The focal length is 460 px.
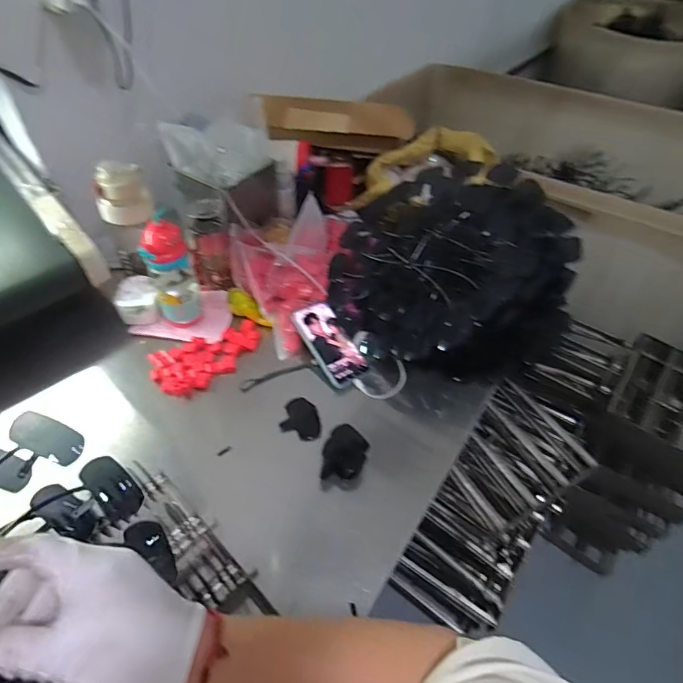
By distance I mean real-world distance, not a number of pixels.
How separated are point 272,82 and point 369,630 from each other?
5.651 feet

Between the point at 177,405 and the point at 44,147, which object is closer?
the point at 44,147

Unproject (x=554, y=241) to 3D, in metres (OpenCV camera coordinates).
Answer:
(0.322, -0.152, 0.711)

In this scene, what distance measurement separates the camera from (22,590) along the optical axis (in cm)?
28.5

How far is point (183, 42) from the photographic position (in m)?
1.354

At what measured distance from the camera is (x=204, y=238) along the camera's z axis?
33.38 inches

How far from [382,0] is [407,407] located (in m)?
1.506

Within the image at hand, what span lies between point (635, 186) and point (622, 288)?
19.01 inches

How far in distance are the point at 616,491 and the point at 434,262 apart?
0.942 metres

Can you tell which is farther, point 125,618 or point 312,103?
point 312,103

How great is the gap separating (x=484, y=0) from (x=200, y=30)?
1.198 meters

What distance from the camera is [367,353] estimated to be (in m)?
0.847

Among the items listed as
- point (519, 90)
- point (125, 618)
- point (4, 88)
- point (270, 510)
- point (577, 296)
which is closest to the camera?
point (125, 618)

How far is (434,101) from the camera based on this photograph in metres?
1.800

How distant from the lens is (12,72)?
0.780m

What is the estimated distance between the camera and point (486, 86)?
67.01 inches

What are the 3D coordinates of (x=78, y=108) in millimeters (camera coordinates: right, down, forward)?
(-526, -465, 906)

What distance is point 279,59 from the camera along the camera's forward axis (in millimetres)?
1572

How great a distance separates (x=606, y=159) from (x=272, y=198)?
1272 millimetres

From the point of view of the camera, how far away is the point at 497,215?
76.1 centimetres

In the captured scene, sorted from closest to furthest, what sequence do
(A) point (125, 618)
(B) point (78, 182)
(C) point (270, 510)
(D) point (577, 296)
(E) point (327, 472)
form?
(A) point (125, 618) < (E) point (327, 472) < (B) point (78, 182) < (D) point (577, 296) < (C) point (270, 510)

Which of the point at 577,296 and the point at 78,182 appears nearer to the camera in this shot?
the point at 78,182

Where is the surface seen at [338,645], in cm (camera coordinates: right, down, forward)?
(-0.2, 20.2, 30.4)
